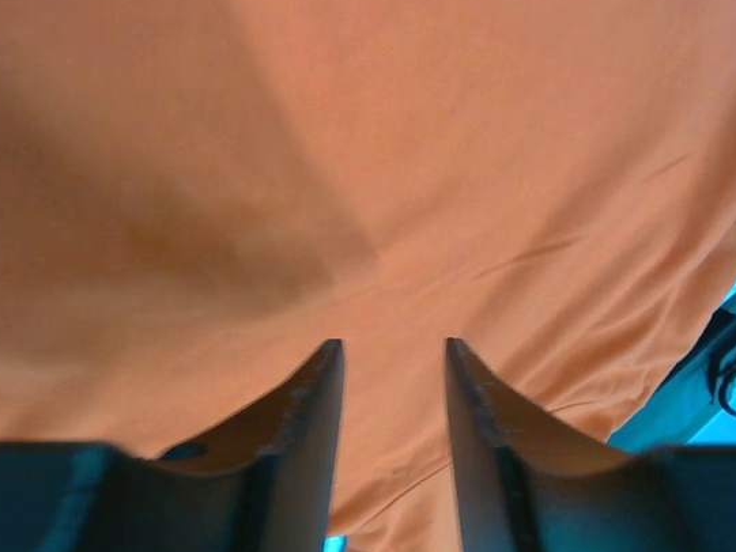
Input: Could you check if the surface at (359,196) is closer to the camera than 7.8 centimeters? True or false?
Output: False
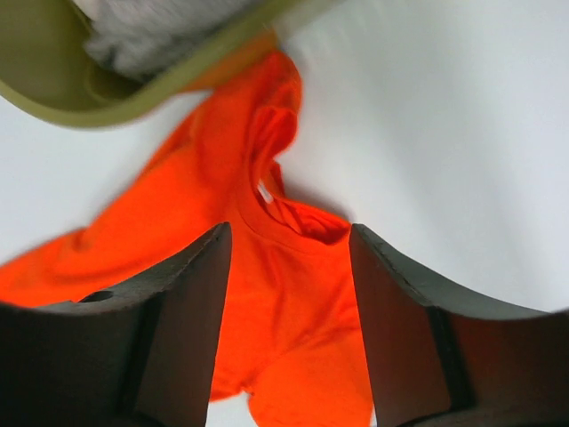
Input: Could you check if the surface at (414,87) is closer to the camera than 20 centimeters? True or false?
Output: False
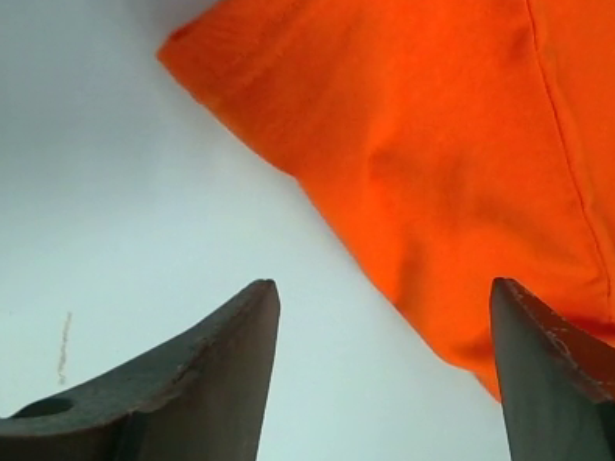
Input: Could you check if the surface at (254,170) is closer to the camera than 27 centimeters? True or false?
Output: True
